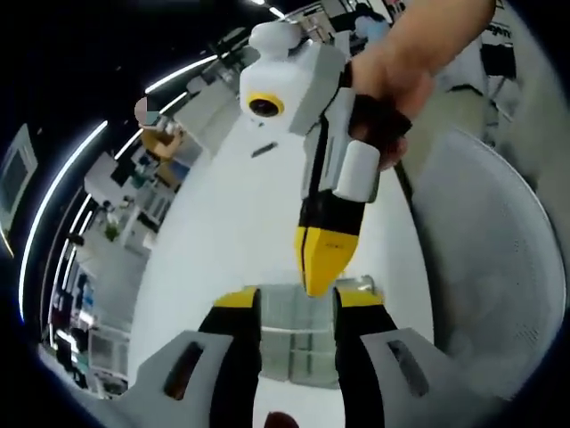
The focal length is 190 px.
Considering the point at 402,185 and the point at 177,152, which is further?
the point at 177,152

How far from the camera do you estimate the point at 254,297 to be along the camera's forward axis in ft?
0.308

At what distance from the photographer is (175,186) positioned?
11.393 feet

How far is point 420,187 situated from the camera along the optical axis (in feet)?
0.835

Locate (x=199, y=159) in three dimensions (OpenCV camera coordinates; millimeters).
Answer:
(-709, -367, 1281)

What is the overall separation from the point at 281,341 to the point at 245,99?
31.1 cm

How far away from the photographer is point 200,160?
122.1cm

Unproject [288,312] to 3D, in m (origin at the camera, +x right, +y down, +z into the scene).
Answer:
(-0.008, 0.163, 0.263)

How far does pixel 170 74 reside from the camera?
9.449ft

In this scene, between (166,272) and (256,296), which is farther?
(166,272)

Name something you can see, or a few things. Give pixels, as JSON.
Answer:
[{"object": "clear box", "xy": [298, 343]}]

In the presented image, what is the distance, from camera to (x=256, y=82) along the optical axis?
0.104 meters

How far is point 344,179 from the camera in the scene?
0.096m

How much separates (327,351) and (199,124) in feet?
4.035

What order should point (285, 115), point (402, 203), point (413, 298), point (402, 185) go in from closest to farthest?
1. point (285, 115)
2. point (413, 298)
3. point (402, 203)
4. point (402, 185)

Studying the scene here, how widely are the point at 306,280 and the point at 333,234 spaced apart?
3.8cm

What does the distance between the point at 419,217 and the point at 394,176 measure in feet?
0.350

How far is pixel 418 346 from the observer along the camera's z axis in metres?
0.044
